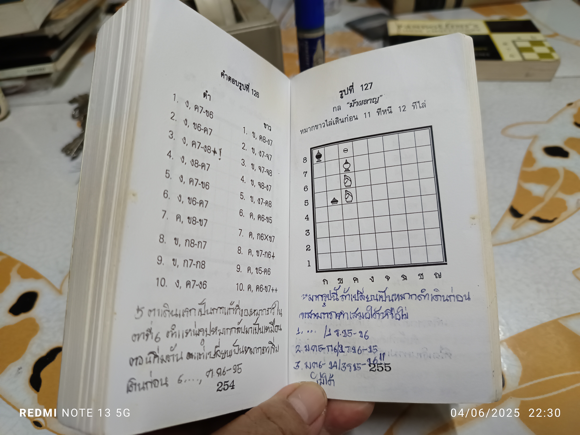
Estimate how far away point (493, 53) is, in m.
0.454
